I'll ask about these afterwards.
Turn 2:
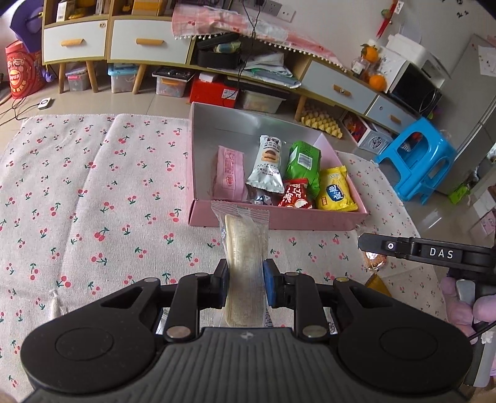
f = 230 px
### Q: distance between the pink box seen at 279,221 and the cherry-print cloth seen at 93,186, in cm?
22.8 centimeters

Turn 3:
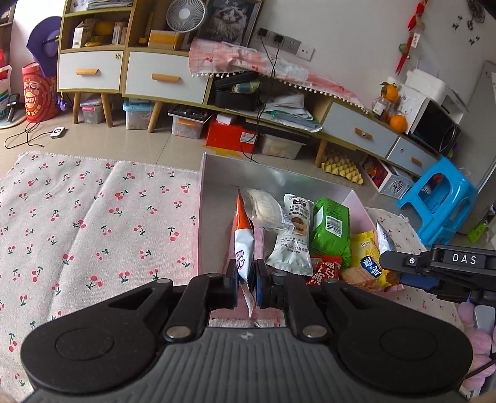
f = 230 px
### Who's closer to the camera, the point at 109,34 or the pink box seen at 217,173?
The pink box seen at 217,173

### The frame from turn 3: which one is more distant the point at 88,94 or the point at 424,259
The point at 88,94

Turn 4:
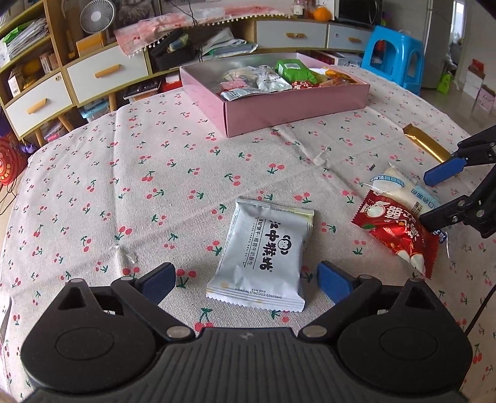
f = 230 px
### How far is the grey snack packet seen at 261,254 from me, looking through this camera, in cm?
14.6 centimeters

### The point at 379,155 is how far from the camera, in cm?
23.4 centimeters

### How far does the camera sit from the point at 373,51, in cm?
100.7 centimeters

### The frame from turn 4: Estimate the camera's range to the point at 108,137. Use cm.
27.7 centimeters

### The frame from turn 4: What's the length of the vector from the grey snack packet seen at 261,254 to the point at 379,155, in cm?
19.4 centimeters

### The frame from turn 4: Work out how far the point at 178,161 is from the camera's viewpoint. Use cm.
23.0 centimeters

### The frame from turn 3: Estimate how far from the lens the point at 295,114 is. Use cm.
94.7 centimeters

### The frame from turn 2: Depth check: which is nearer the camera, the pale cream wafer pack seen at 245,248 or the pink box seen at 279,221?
The pale cream wafer pack

